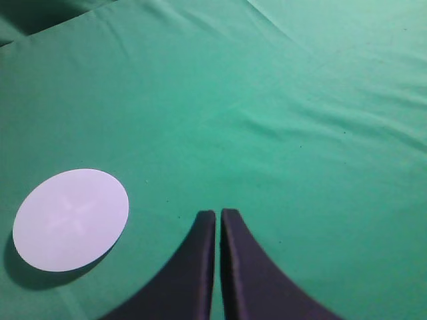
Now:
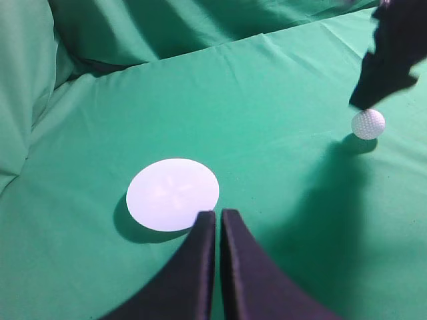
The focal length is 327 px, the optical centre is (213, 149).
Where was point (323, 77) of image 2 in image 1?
[221, 36]
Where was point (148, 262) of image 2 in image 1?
[58, 311]
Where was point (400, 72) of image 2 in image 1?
moved
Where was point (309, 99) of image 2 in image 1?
[211, 67]
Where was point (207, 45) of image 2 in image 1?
[83, 10]
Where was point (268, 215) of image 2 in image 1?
[187, 218]
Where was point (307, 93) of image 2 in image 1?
[207, 60]
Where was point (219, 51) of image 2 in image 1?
[100, 16]
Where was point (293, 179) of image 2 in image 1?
[207, 169]
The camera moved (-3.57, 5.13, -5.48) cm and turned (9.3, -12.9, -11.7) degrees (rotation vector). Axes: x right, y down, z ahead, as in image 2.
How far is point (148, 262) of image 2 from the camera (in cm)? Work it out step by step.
In image 1: (58, 311)
Lens distortion: small
With the camera's turn undone = (58, 311) rotated by (-9.3, 12.9, 11.7) degrees = (97, 336)
Disparity in y = 336 - 262 = 74 px
Pixels from centre = 336 - 149 = 187 px
Depth = (focal length × move down - pixels from centre × move ahead) / disparity = (327 × 5.13 - 187 × (-5.48)) / 74 = (1677.51 - (-1024.76)) / 74 = 2702.27 / 74 = 36.5 cm
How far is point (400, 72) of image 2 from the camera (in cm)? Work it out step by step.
In image 1: it moved, so can't triangulate
Estimated depth ≈ 29.4 cm
